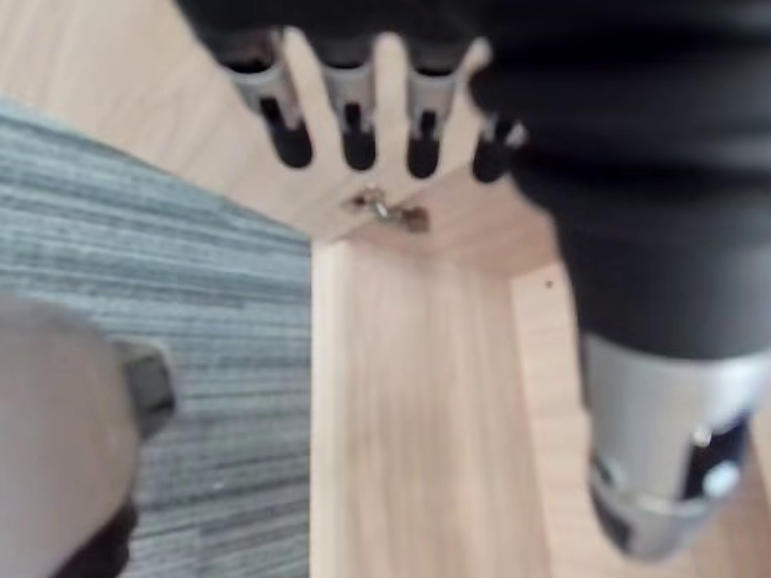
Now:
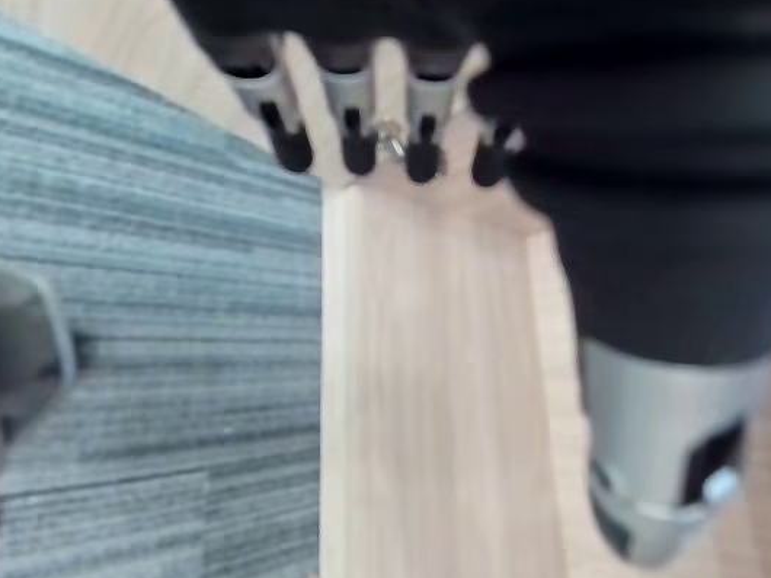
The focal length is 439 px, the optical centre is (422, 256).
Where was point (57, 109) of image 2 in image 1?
[60, 183]
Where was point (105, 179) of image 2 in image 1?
[104, 246]
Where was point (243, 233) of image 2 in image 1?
[235, 289]
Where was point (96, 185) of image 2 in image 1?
[96, 252]
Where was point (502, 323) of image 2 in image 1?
[488, 366]
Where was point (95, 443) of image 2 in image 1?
hidden
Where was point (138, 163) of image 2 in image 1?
[137, 229]
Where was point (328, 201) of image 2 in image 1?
[317, 254]
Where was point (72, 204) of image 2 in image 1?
[72, 272]
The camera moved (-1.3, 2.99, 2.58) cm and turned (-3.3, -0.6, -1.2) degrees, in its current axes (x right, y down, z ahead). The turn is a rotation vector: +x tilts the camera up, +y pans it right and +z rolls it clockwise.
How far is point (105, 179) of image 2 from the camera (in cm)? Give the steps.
Same point in image 1: (104, 246)
Lens distortion: small
Corrected for the turn = (104, 246) rotated by (3.3, 0.6, 1.2) degrees = (110, 214)
Parallax in y = 214 - 179 = 35 px
Pixels from centre = 214 - 256 = -42 px
Depth = (focal length · move down - pixels from centre · move ahead) / parallax = (439 · 2.99 - (-42) · 2.58) / 35 = (1312.61 - (-108.36)) / 35 = 1420.97 / 35 = 40.6 cm
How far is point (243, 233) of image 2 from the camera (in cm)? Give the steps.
Same point in image 1: (235, 289)
Lens distortion: small
Corrected for the turn = (235, 289) rotated by (3.3, 0.6, 1.2) degrees = (240, 260)
Parallax in y = 260 - 233 = 27 px
Pixels from centre = 260 - 256 = 4 px
Depth = (focal length · move down - pixels from centre · move ahead) / parallax = (439 · 2.99 - 4 · 2.58) / 27 = (1312.61 - 10.32) / 27 = 1302.29 / 27 = 48.2 cm
